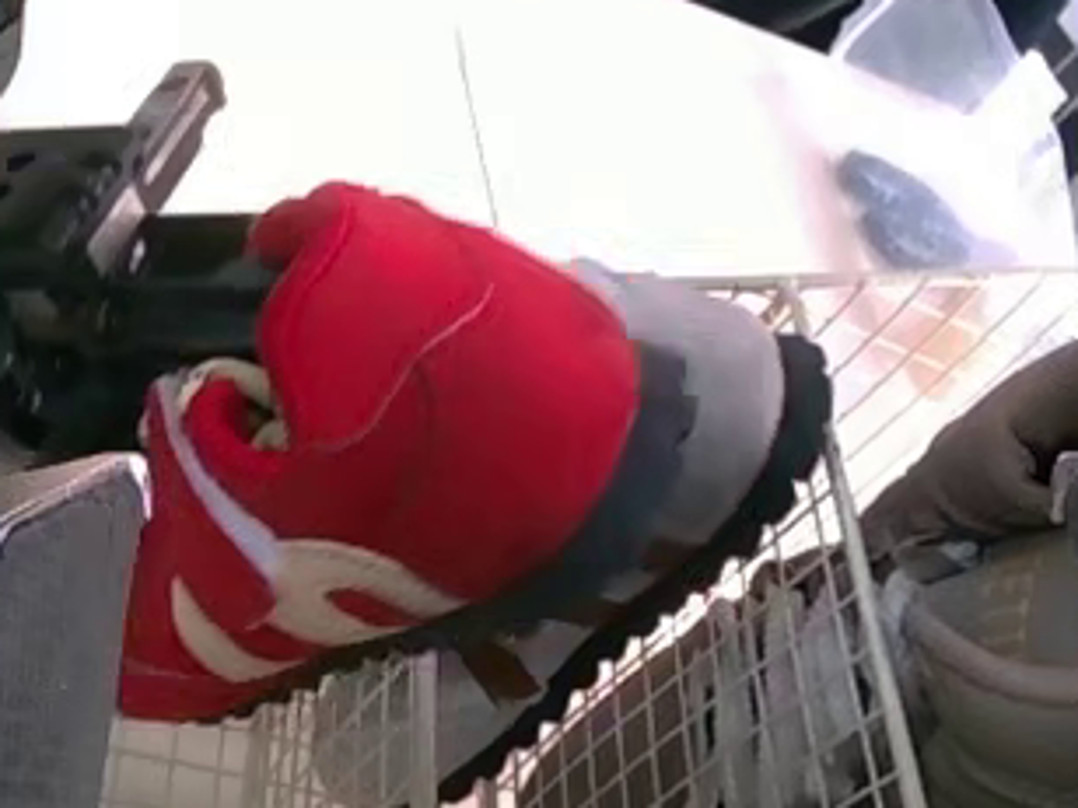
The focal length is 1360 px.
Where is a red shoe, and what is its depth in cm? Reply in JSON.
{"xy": [439, 466], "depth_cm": 20.2}
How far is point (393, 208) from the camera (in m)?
0.199
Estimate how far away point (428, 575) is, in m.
0.216
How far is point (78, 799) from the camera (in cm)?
8.9
